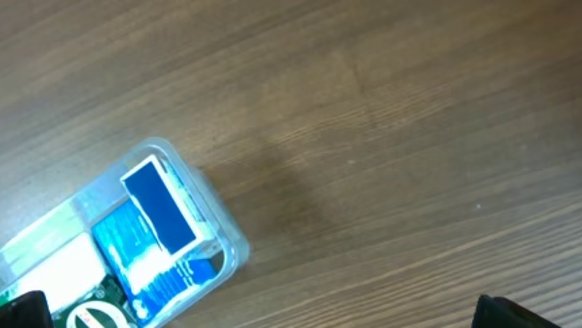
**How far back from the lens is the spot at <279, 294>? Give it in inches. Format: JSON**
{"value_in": 16.6}

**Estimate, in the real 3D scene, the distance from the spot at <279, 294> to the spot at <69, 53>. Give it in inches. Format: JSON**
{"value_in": 14.3}

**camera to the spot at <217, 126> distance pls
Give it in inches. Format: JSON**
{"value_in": 17.9}

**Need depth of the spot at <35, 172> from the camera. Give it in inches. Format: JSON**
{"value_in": 19.0}

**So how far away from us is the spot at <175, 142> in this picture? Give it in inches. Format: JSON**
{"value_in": 18.1}

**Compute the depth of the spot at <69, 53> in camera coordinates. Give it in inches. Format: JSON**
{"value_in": 19.6}

